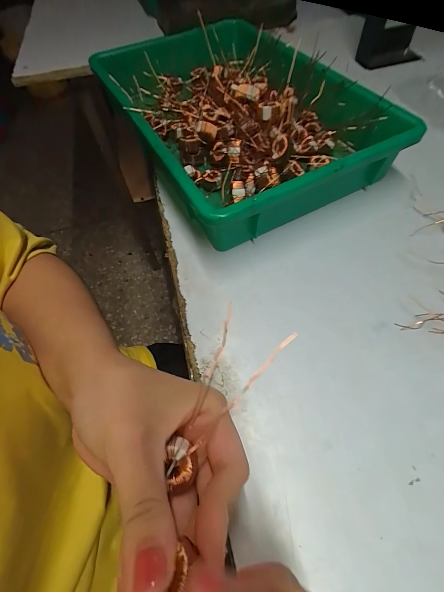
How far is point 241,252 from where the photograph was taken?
280mm

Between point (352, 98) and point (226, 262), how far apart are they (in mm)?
228

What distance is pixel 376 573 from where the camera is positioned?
16.0 cm

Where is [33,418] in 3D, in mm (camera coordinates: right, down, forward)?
(-125, 81, 188)

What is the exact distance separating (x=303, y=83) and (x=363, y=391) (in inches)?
12.90

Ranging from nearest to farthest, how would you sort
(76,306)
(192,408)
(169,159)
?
1. (192,408)
2. (76,306)
3. (169,159)

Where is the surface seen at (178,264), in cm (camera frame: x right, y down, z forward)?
(-4.3, -3.1, 27.9)

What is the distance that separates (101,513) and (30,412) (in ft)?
0.317

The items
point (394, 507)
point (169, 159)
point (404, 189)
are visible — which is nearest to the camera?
point (394, 507)

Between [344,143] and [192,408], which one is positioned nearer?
[192,408]

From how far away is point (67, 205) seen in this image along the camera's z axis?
5.252 ft

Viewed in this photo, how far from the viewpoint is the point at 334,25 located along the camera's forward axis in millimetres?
514

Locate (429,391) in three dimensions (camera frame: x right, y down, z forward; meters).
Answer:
(0.153, 0.071, 0.211)

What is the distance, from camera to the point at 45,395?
0.199 meters

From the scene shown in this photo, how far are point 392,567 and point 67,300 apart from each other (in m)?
0.281

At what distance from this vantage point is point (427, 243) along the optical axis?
0.895 ft

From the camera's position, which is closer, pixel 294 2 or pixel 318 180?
pixel 318 180

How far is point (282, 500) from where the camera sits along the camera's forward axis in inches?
7.14

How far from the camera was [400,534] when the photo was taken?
169 millimetres

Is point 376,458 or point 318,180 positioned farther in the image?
point 318,180

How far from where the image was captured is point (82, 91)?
24.06 inches

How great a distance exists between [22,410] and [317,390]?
0.204 meters

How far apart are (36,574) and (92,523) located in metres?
0.039
